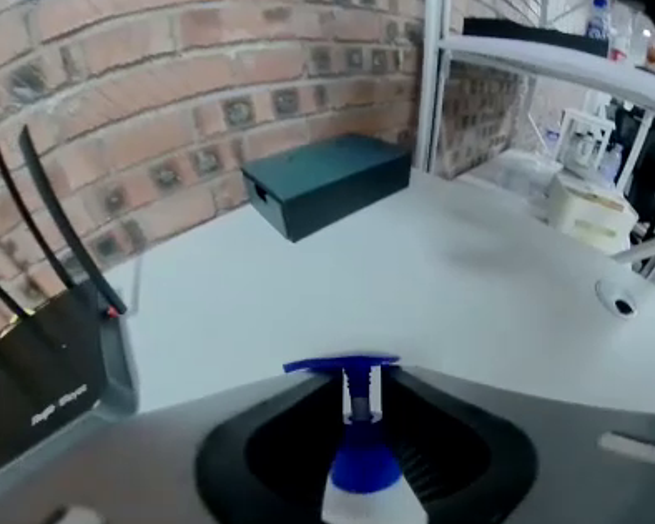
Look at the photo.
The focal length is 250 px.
(1) depth check: the spot at x=180, y=74 beyond the spot at x=519, y=160? Return a boolean.
Solution: false
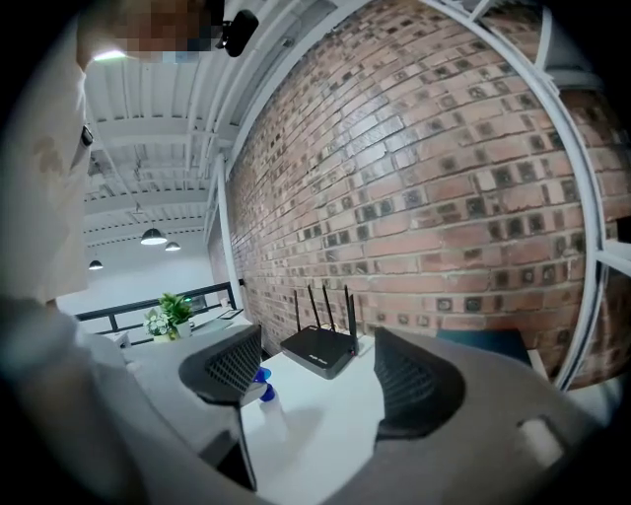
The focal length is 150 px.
(2) depth check: the spot at x=400, y=343 beyond the spot at x=354, y=318? Return a boolean.
Solution: false
